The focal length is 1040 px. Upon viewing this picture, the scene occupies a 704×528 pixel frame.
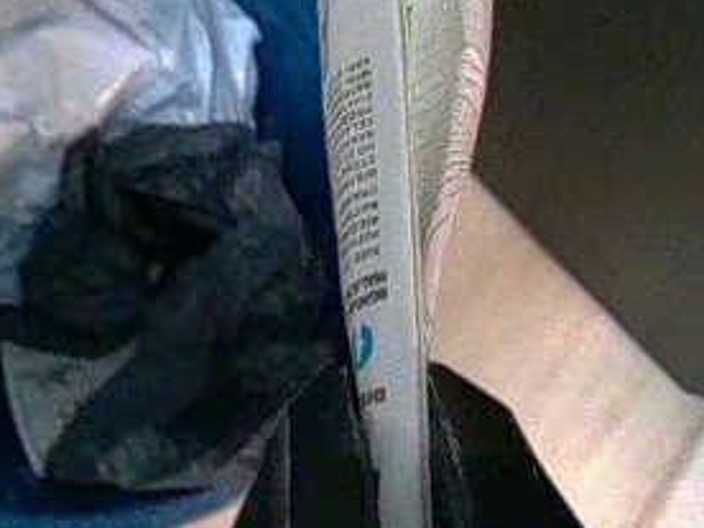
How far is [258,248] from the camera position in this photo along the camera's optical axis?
0.447 metres

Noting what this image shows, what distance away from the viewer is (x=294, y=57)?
47.9 cm

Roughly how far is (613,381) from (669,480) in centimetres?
10.3

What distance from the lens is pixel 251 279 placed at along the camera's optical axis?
0.441 meters

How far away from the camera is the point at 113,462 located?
0.413 meters

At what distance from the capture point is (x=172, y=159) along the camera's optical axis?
18.79 inches

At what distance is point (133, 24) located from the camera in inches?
18.37

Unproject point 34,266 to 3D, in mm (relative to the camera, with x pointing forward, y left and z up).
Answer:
(468, 147, -1)

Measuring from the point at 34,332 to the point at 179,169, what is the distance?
0.101 m

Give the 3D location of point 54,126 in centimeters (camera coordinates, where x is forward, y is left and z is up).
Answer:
(45.5, 13.3, 6.2)

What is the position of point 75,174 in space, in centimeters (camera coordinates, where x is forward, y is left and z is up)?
(46.5, 12.7, 4.1)

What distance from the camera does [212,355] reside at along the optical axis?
432 mm

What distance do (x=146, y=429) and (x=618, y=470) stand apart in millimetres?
507

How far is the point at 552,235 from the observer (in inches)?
29.68

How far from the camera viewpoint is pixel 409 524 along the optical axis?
0.280ft

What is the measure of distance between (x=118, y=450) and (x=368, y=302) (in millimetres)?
349
